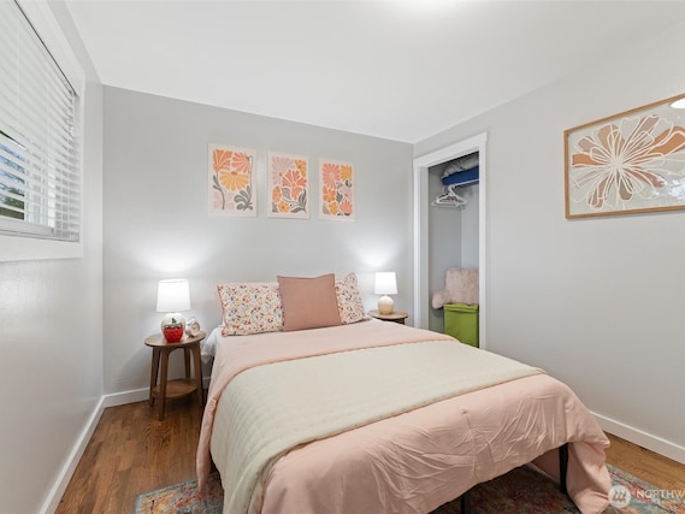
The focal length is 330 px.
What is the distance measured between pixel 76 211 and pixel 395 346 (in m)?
2.10

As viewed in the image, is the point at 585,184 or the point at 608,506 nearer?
the point at 608,506

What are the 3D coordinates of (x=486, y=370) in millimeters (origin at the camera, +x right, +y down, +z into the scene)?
(726, 571, 1670)

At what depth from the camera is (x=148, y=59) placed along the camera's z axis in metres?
2.21

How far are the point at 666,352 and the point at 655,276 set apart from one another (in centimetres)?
46

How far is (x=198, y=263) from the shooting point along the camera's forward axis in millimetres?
2835

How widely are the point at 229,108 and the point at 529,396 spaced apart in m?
3.09

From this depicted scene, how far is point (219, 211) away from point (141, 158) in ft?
2.39

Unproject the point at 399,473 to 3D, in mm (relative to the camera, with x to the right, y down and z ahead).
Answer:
(193, 747, 1131)

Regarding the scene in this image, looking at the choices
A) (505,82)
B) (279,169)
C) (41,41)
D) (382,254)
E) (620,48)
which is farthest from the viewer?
(382,254)

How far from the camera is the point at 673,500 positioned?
1.65 metres

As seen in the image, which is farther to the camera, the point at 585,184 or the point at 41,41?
the point at 585,184

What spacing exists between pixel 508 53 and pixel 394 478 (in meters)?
2.56

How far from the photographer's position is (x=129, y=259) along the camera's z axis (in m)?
2.60

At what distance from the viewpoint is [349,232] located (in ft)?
11.7

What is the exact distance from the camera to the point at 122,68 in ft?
7.56

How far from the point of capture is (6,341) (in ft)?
3.59

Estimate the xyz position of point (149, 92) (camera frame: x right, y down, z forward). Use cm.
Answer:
(-159, -136, 264)

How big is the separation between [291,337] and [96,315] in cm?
146

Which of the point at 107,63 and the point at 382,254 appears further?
the point at 382,254

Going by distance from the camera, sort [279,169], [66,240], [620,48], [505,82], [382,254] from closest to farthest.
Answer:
[66,240] → [620,48] → [505,82] → [279,169] → [382,254]

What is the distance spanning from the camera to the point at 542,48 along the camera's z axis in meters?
2.17

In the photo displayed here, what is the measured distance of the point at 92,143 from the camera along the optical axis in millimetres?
2209
